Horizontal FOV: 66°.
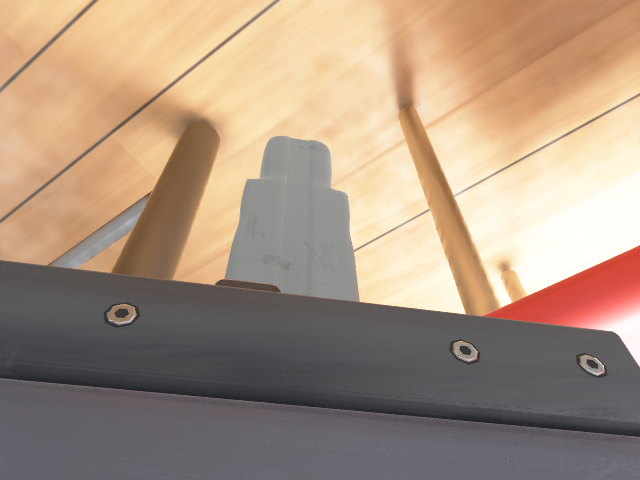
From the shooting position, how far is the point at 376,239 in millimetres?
844

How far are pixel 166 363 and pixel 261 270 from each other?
3.9 cm

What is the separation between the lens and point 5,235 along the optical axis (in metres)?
0.831

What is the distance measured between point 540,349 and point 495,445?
0.074 ft

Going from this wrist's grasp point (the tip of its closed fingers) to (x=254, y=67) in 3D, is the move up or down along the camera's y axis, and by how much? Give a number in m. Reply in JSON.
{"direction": "up", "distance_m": 0.209}

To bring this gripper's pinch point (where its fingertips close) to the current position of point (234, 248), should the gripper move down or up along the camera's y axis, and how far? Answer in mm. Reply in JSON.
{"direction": "down", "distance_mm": 26}

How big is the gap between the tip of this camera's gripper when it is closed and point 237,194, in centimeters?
64.1

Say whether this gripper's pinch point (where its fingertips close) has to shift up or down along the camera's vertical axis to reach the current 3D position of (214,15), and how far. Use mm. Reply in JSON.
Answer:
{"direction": "up", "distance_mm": 261}

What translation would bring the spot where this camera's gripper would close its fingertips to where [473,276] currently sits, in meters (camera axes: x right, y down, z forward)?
(0.131, 0.053, 0.235)

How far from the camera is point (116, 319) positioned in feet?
0.225

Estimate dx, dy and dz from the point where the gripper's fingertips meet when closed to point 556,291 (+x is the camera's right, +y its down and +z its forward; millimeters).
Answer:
(156, 56, 148)

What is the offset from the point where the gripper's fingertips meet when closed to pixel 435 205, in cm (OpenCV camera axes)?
(12.2, -1.0, 32.9)

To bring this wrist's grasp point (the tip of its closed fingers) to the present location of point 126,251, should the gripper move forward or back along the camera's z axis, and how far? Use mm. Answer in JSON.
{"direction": "forward", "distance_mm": 300}

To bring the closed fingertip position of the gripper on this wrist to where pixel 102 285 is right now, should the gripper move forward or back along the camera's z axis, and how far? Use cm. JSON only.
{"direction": "back", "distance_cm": 8.8}

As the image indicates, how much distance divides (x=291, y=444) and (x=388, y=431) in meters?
0.012

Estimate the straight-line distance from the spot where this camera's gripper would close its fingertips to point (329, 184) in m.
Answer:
0.028

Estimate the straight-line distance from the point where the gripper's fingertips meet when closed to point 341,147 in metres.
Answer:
0.593

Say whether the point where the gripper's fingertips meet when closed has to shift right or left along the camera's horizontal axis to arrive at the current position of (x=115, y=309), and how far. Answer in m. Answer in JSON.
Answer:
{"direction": "left", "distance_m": 0.021}

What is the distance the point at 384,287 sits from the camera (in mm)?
909

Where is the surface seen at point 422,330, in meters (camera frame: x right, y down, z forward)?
(0.016, 0.014, 0.077)
